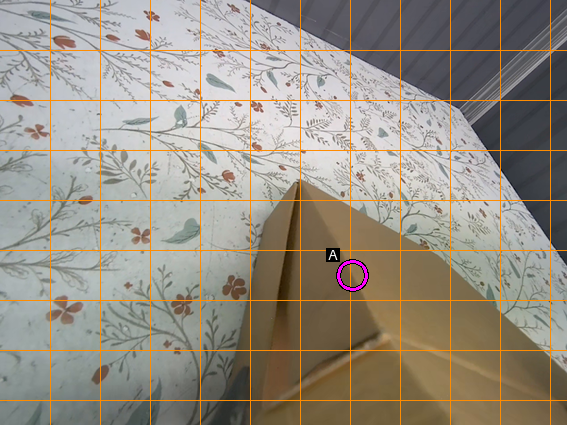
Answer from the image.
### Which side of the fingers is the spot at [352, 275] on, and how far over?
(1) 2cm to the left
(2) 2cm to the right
(2)

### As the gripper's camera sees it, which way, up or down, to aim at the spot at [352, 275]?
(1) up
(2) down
(1)

